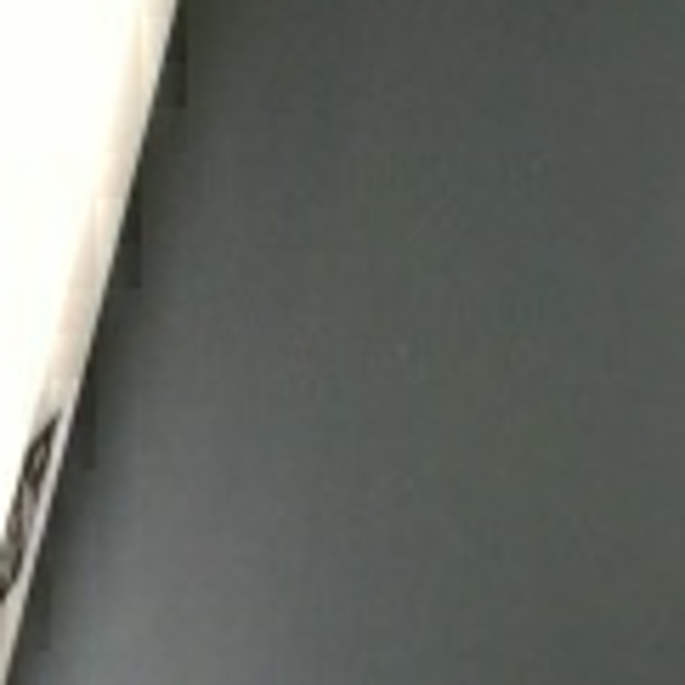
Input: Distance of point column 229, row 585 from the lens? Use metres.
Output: 0.17 metres
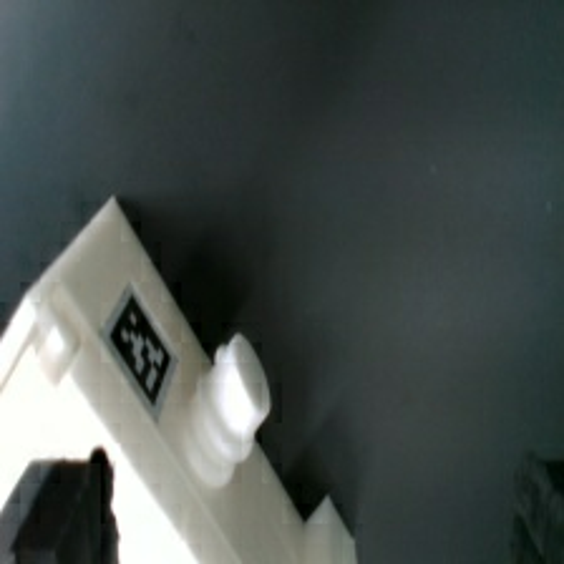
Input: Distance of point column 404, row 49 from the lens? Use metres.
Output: 0.15 metres
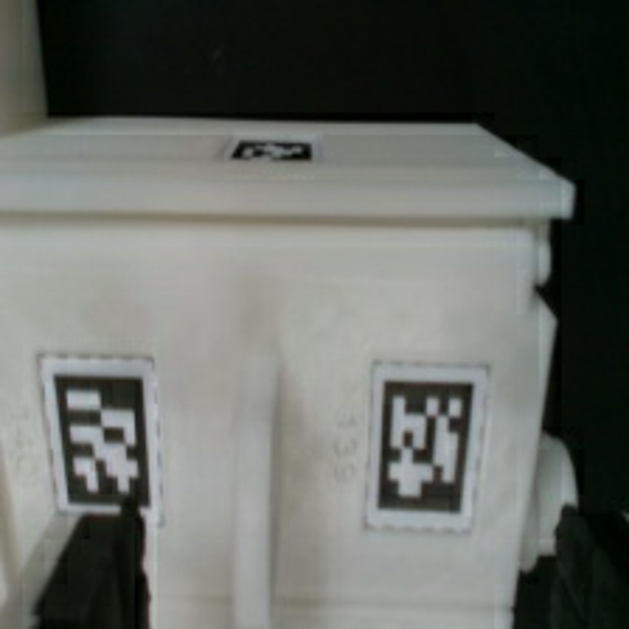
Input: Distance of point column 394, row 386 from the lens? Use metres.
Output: 0.10 metres
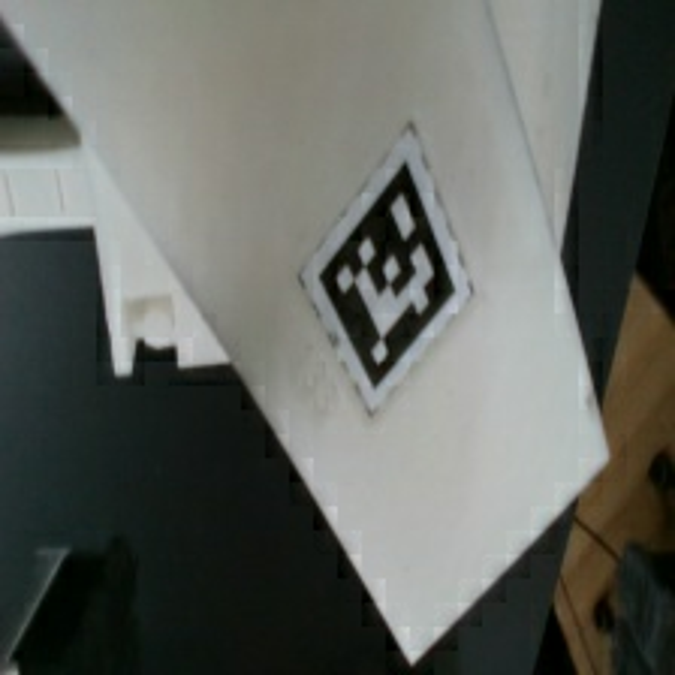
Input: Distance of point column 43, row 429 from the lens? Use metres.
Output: 0.27 metres
